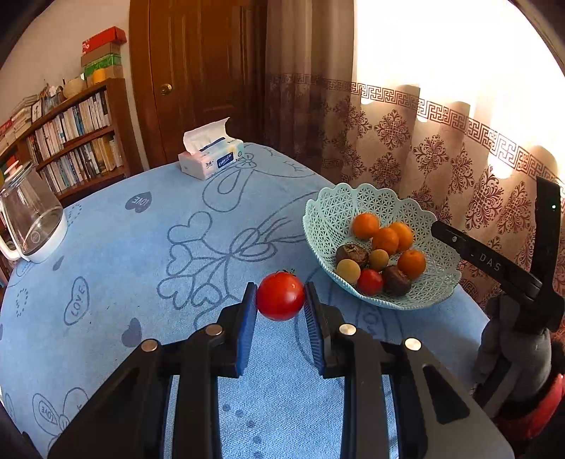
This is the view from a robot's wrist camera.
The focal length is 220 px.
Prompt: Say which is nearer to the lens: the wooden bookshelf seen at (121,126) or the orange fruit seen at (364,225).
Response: the orange fruit

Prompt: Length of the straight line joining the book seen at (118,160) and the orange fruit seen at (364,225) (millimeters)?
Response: about 1282 millimeters

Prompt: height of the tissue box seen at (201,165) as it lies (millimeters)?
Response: about 47 millimeters

